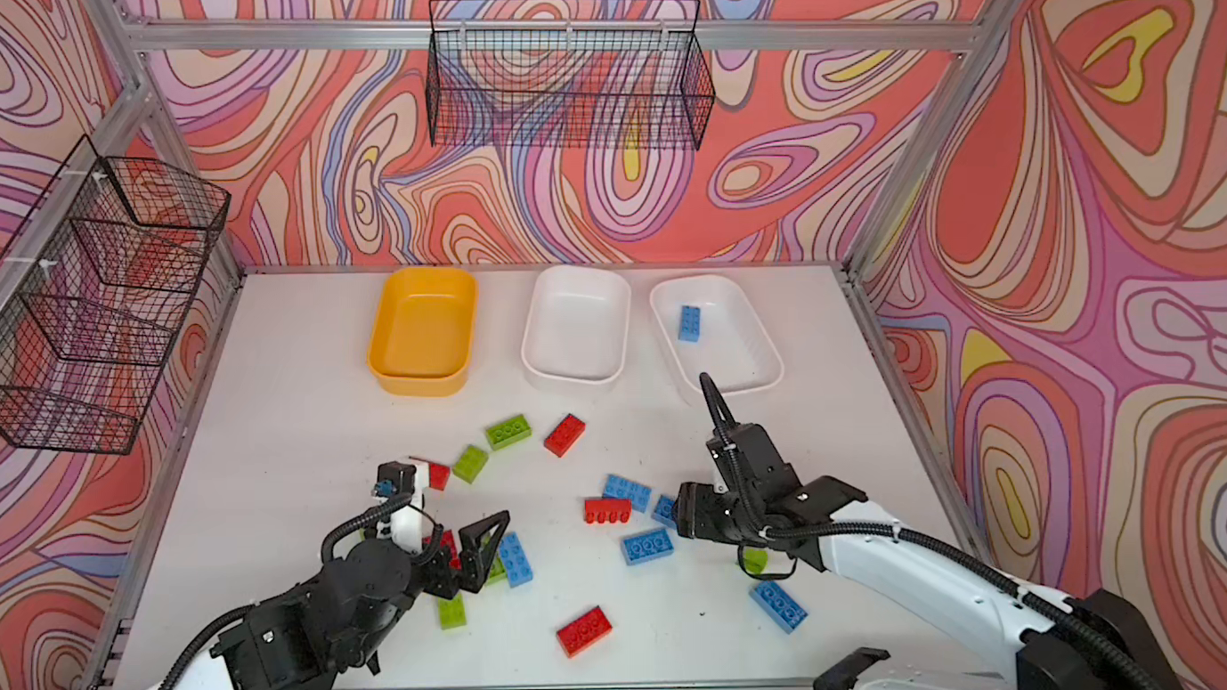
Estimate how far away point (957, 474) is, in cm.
101.1
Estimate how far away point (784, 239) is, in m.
1.27
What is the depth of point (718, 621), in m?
0.83
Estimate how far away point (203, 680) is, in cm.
52.1
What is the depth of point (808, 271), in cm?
127.5
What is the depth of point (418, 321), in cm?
115.6
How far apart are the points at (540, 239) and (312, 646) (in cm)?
85.2
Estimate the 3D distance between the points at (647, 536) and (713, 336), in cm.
39.2
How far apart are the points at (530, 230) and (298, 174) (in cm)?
42.5
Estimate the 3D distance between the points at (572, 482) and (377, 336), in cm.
39.2
